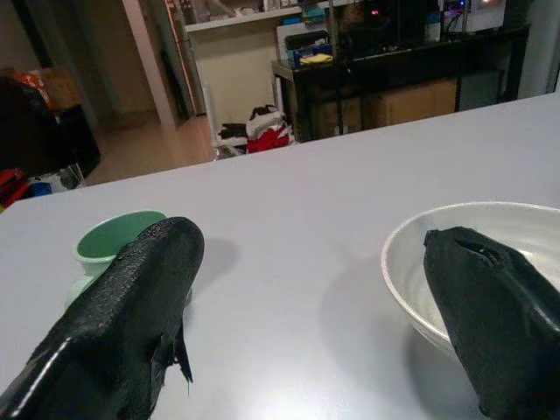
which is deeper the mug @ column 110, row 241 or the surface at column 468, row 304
Looks like the mug @ column 110, row 241.
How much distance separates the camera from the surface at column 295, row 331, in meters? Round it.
0.29m, roughly.
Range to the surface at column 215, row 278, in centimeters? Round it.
Somewhere near 37cm.
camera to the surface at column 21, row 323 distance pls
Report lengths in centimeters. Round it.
Around 35cm.
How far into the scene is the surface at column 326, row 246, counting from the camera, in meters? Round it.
Depth: 0.39m.
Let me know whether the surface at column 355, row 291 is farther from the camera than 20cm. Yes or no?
yes
